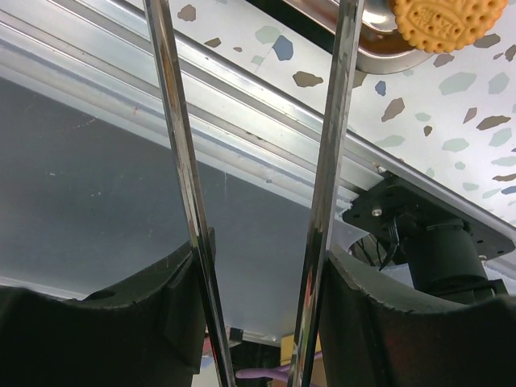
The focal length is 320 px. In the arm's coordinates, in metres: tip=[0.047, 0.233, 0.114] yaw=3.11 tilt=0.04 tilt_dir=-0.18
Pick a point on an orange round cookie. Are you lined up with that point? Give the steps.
Orange round cookie: at (434, 26)
Going straight down, the gripper lands at: (269, 103)
Error right in the image ≈ 0.082 m
Error up in the image ≈ 0.063 m
Image right, in the arm's axes = (cos(yaw), sin(yaw)) = (cos(3.11), sin(3.11)) = (-1.000, 0.032)
Image up, in the arm's axes = (-sin(yaw), cos(yaw)) = (-0.032, -1.000)
Move = error right × image right + error up × image up = 0.082 × (-1.000, 0.032) + 0.063 × (-0.032, -1.000) = (-0.084, -0.060) m
Target = tip + move = (0.047, 0.233) + (-0.084, -0.060) = (-0.037, 0.173) m
Length of the move = √((-0.084)² + (-0.060)²) = 0.103 m
Lined up (within 0.02 m)? 0.103 ≥ 0.02, so no
